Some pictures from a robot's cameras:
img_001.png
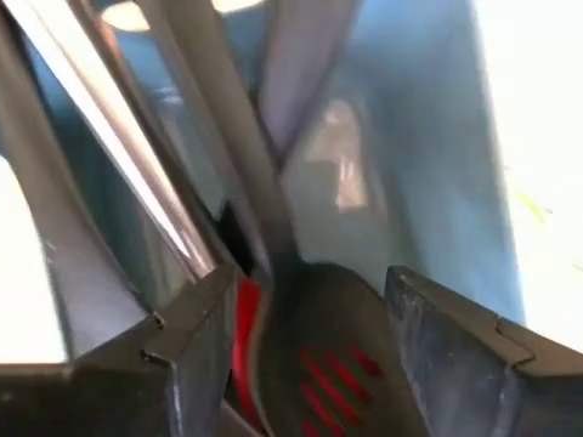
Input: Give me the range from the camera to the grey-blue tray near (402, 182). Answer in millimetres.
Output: 172 mm
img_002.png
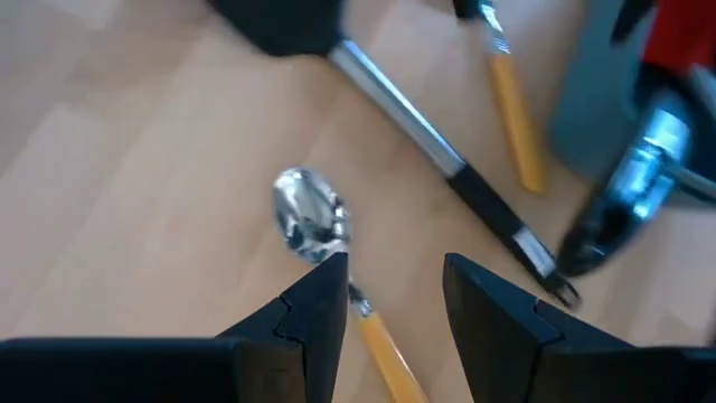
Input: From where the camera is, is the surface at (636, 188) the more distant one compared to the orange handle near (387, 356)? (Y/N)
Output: N
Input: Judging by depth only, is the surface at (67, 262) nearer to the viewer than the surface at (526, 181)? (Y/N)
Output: Y
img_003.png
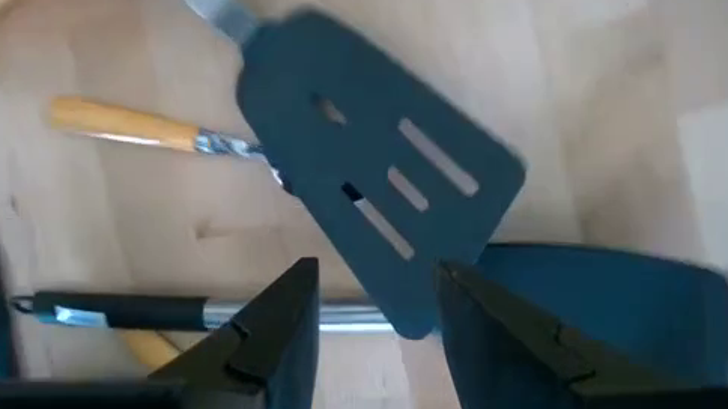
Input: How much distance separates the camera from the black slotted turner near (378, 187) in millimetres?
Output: 209 mm
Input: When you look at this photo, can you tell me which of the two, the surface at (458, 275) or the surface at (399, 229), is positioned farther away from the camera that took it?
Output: the surface at (399, 229)
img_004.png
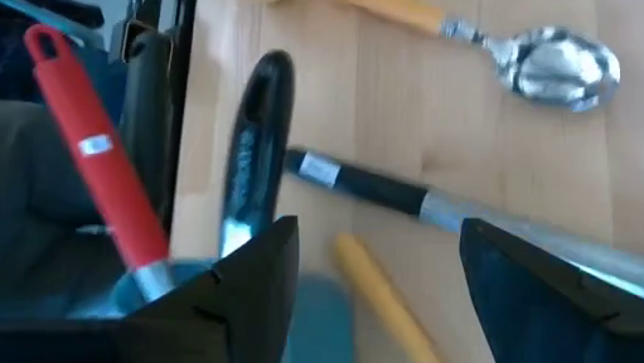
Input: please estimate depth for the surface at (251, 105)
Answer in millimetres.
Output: 159 mm
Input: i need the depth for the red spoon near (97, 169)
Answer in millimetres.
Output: 215 mm
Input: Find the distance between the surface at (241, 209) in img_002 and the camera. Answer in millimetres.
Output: 220 mm
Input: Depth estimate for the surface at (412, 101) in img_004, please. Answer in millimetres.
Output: 251 mm
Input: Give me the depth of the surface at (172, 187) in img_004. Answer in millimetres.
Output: 383 mm
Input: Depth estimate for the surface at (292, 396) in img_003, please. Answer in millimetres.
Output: 73 mm
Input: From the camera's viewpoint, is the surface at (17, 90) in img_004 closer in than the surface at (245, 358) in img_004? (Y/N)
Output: N
